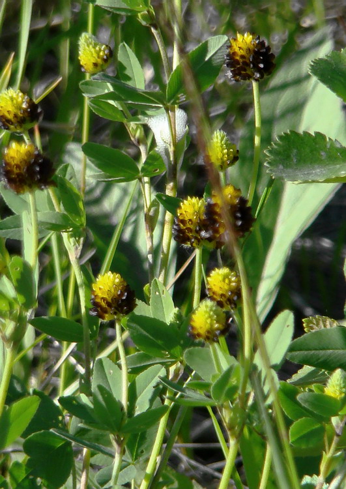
<question>What width must the gripper clear to close on the oval leaf @ [199, 67]? A rough figure will do.</question>
<answer>Around 10 mm, I'd say.</answer>
<question>I'd like to know the width of the two-toned flower head @ [232, 208]. A rough figure will do.</question>
<answer>Around 12 mm across.</answer>
<question>Of the two, the green stem @ [82, 291] and the flower bud @ [208, 322], which is closest to the camera?</question>
<answer>The flower bud, it seems.</answer>
<question>For the log: distance between the flower bud @ [208, 322] and the thin hairy stem @ [255, 143]? A rough figure will do.</question>
<answer>The distance is about 55 mm.</answer>
<question>How long is the oval leaf @ [199, 67] at its longest point? A rough figure will do.</question>
<answer>Approximately 23 mm.</answer>
